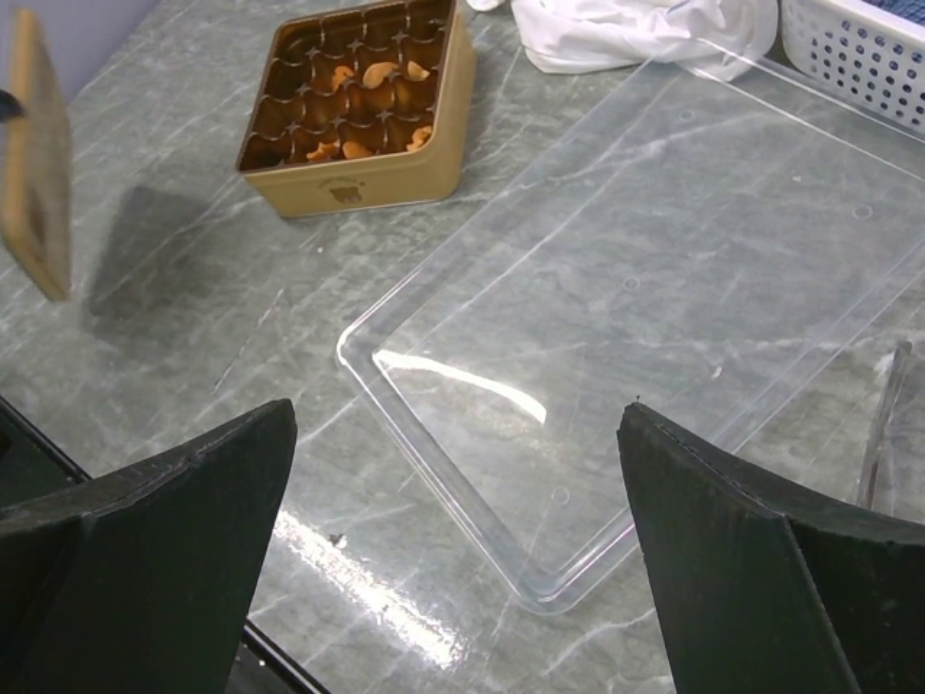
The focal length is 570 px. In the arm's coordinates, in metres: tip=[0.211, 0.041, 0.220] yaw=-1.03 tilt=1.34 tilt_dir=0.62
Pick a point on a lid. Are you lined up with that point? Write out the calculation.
Lid: at (691, 252)
Spot straight below the gripper: (579, 527)
Gap right in the picture ≈ 0.089 m
Gap up in the picture ≈ 0.177 m
Picture right, in the arm's axes = (cos(yaw), sin(yaw)) = (cos(-1.03), sin(-1.03)) = (0.515, -0.857)
Picture up, in the arm's axes = (-sin(yaw), cos(yaw)) = (0.857, 0.515)
Move = gap right × picture right + gap up × picture up = 0.089 × (0.515, -0.857) + 0.177 × (0.857, 0.515) = (0.198, 0.015) m
Goal = tip + move = (0.211, 0.041) + (0.198, 0.015) = (0.409, 0.056) m
Distance to move = √(0.198² + 0.015²) = 0.199 m
Lined up (within 0.02 m)? 0.199 ≥ 0.02, so no
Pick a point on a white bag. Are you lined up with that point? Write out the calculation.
White bag: at (570, 36)
Spot straight below the gripper: (579, 527)
Gap right in the picture ≈ 0.025 m
Gap up in the picture ≈ 0.386 m
Picture right, in the arm's axes = (cos(yaw), sin(yaw)) = (cos(-1.03), sin(-1.03)) = (0.515, -0.857)
Picture up, in the arm's axes = (-sin(yaw), cos(yaw)) = (0.857, 0.515)
Move = gap right × picture right + gap up × picture up = 0.025 × (0.515, -0.857) + 0.386 × (0.857, 0.515) = (0.344, 0.177) m
Goal = tip + move = (0.211, 0.041) + (0.344, 0.177) = (0.555, 0.218) m
Distance to move = √(0.344² + 0.177²) = 0.387 m
Lined up (within 0.02 m)? 0.387 ≥ 0.02, so no
